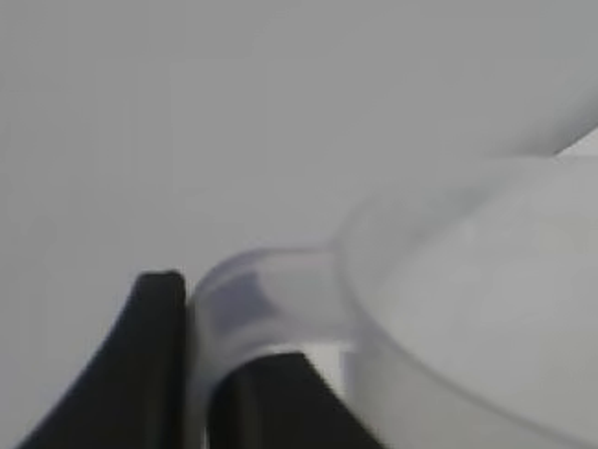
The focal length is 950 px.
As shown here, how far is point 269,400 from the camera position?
9.1cm

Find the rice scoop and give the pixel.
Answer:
(554, 332)

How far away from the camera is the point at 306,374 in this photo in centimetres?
9.5

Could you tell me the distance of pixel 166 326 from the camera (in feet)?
0.344

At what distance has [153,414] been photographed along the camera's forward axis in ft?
0.287

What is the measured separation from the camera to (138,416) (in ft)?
0.284
